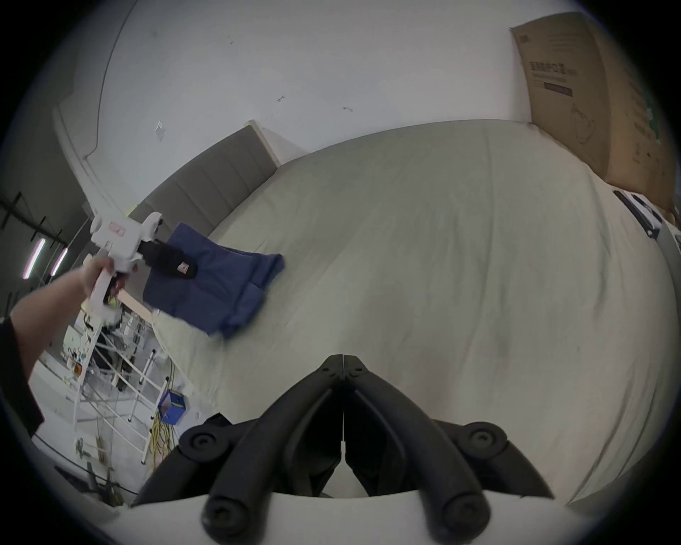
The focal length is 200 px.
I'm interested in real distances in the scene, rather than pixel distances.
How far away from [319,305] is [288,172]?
871mm

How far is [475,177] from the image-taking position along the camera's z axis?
32.8 cm

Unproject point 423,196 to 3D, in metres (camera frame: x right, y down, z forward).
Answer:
(0.158, -0.146, 0.346)

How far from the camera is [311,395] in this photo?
0.070 metres

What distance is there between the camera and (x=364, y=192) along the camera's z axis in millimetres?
438

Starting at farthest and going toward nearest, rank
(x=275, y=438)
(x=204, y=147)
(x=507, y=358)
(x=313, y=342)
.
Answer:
(x=204, y=147) > (x=313, y=342) > (x=507, y=358) > (x=275, y=438)

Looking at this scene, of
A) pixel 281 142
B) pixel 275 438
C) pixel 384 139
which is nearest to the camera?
pixel 275 438

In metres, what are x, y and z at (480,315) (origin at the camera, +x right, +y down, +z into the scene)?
(0.149, 0.046, 0.179)

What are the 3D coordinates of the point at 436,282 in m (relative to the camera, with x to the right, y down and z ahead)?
(0.116, 0.012, 0.227)

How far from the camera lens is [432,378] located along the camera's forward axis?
0.162m

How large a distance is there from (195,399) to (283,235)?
3.533ft

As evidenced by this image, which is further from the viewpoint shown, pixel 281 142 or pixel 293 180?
pixel 281 142

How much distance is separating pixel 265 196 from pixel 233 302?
60.6 cm

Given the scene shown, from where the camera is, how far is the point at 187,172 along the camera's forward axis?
2.242 ft

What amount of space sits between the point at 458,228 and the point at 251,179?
1115 millimetres

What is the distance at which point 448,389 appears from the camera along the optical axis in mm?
149

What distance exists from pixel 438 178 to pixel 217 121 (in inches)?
60.50

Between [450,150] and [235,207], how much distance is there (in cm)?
99.2

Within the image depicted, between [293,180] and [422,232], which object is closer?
[422,232]

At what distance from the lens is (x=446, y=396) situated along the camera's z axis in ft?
0.477

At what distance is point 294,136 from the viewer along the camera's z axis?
40.45 inches

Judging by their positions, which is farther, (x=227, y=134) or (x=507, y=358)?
(x=227, y=134)

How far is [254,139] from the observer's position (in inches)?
39.09
